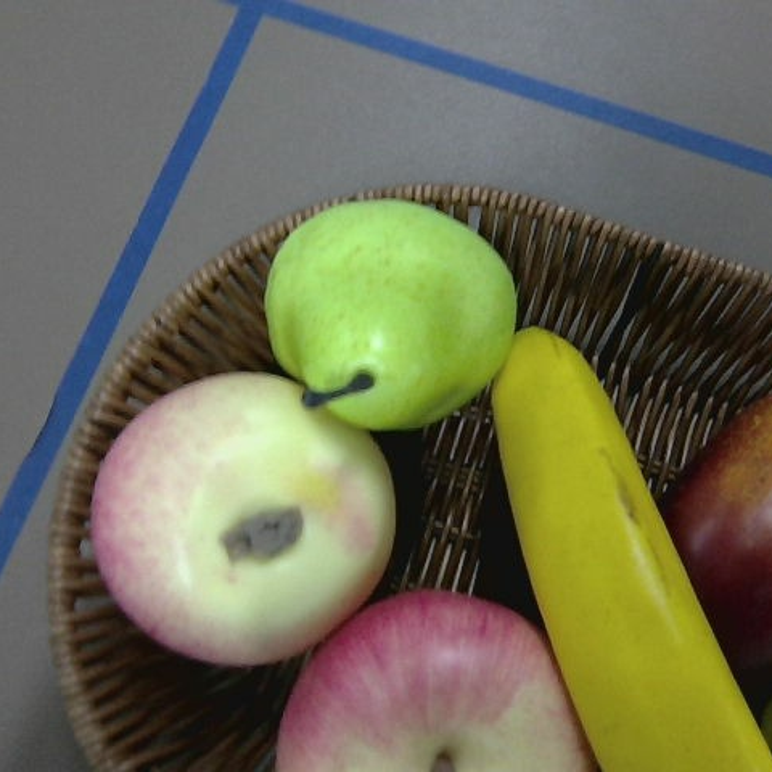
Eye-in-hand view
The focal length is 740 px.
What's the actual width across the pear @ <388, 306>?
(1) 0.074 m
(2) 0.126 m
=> 1
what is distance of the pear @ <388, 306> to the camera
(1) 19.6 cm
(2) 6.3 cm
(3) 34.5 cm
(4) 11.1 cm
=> 1
